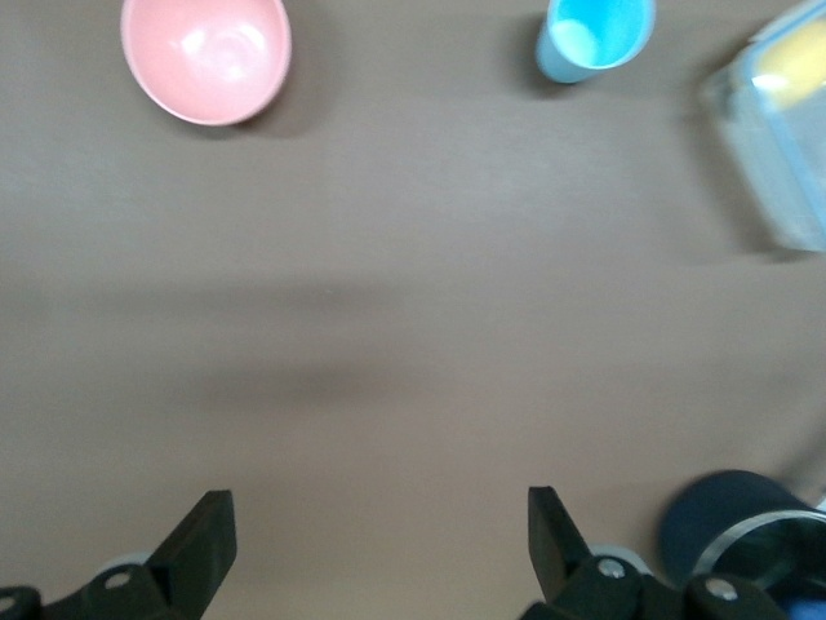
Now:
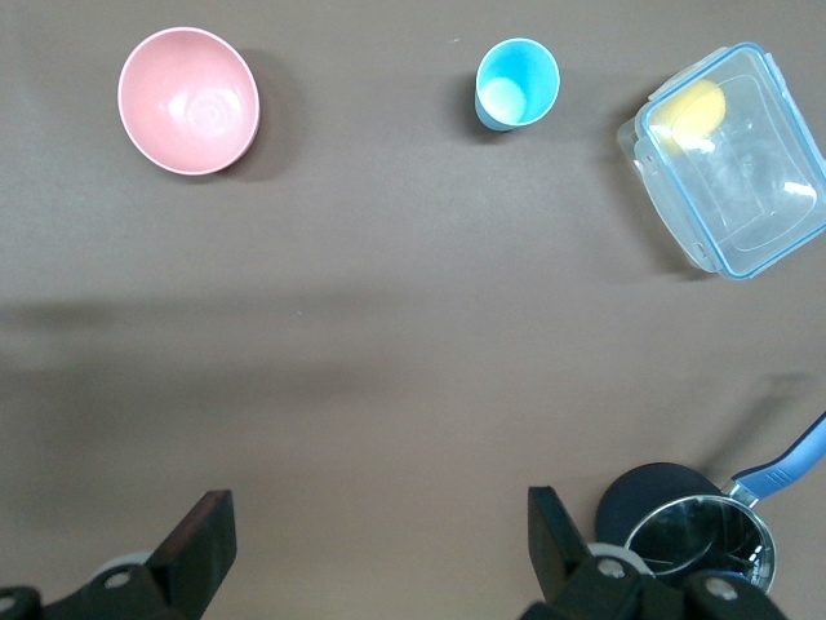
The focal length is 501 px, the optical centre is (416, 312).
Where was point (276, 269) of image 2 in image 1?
[303, 239]
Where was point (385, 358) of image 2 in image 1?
[424, 344]
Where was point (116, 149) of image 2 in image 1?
[122, 97]
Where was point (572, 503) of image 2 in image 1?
[630, 513]
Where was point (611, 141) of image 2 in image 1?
[693, 97]
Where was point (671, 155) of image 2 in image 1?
[780, 108]
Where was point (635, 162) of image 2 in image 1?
[724, 121]
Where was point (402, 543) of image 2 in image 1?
[436, 553]
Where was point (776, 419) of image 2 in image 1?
out of view
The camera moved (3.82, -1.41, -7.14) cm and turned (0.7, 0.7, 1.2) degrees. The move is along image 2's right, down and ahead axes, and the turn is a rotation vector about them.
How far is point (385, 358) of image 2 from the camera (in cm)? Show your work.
In image 1: (424, 344)
Lens distortion: small
Corrected for the turn = (424, 344) rotated by (-0.7, -0.7, -1.2) degrees = (419, 350)
Shift in x = 419 - 385 = 34 px
Pixels from centre = 419 - 416 = 3 px
Depth = (focal length × move right - pixels from centre × move ahead) / shift = (501 × 3.82 - 3 × (-7.14)) / 34 = (1913.82 - (-21.42)) / 34 = 1935.24 / 34 = 56.9 cm
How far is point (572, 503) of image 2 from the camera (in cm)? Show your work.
In image 1: (630, 513)
Lens distortion: small
Corrected for the turn = (630, 513) rotated by (-0.7, -0.7, -1.2) degrees = (628, 515)
Shift in x = 628 - 572 = 56 px
Pixels from centre = 628 - 416 = 212 px
Depth = (focal length × move right - pixels from centre × move ahead) / shift = (501 × 3.82 - 212 × (-7.14)) / 56 = (1913.82 - (-1513.68)) / 56 = 3427.5 / 56 = 61.2 cm
